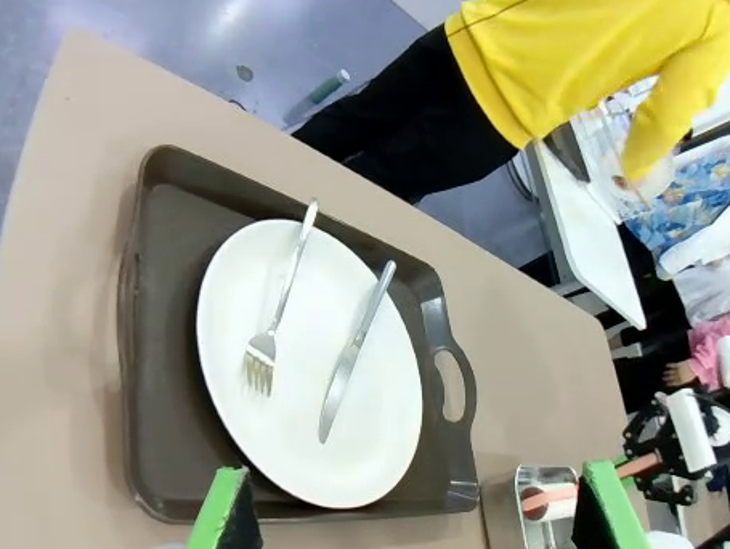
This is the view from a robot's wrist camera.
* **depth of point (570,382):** 38 inches
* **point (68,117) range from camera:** 16 inches
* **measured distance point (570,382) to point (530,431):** 9 inches
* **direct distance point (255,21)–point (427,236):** 70 inches
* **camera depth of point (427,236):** 30 inches
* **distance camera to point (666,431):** 21 inches
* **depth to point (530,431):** 30 inches
